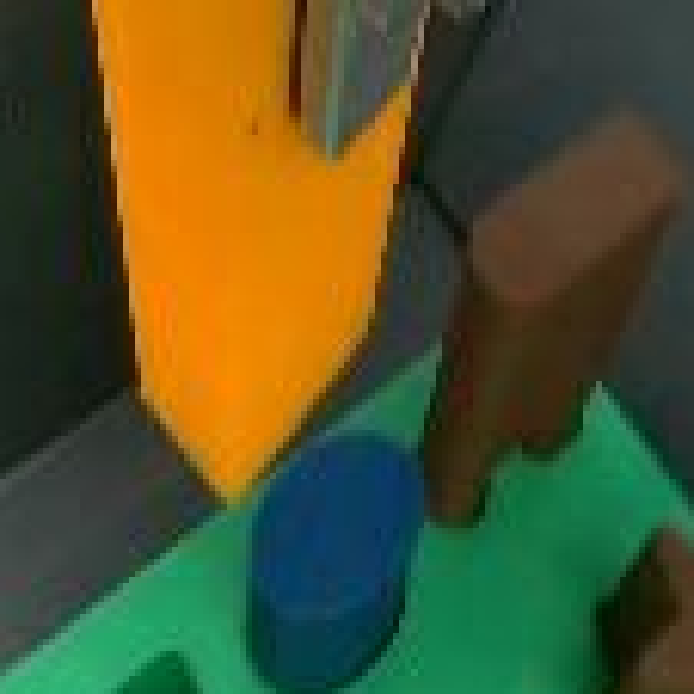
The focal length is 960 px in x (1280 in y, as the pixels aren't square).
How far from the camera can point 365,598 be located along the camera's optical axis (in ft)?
0.866

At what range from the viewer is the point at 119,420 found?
38.4cm

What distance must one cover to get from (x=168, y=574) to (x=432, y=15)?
0.207 m

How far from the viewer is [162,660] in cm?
30.5

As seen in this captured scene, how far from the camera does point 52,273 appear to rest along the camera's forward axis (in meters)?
0.343

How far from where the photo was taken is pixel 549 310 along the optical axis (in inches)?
9.89

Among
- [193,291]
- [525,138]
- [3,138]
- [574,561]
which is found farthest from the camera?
[525,138]

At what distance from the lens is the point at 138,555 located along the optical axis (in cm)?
36.3

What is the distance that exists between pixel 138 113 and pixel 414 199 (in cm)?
29.4

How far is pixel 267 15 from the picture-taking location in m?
0.130

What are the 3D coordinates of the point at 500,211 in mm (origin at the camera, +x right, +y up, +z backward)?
(39, 27, -253)

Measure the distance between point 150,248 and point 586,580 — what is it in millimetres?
196

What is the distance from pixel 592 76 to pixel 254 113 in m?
0.287

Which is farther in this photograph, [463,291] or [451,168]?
[451,168]

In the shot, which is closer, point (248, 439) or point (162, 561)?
point (248, 439)

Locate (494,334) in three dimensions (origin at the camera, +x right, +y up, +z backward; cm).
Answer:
(3.7, 0.3, -25.4)

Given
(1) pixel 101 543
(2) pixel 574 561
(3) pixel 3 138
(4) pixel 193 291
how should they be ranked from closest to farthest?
(4) pixel 193 291 → (3) pixel 3 138 → (2) pixel 574 561 → (1) pixel 101 543

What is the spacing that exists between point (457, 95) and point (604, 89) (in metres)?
0.066

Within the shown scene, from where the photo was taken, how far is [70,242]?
343 millimetres

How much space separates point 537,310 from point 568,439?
105 millimetres

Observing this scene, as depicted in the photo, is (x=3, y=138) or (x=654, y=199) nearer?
(x=654, y=199)

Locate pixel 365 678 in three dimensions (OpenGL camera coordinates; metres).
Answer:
(0.004, -0.075, -0.306)

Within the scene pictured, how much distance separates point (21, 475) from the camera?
37.0cm
